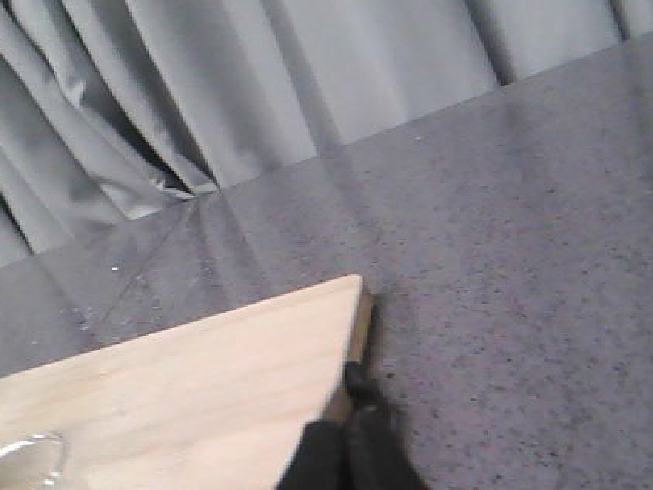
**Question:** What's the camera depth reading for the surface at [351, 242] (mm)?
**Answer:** 497 millimetres.

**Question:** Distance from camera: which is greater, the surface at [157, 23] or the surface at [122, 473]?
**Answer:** The surface at [157, 23].

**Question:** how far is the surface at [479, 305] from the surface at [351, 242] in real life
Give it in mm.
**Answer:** 153 millimetres.

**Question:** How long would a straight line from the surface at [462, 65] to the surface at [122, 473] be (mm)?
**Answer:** 491 millimetres.

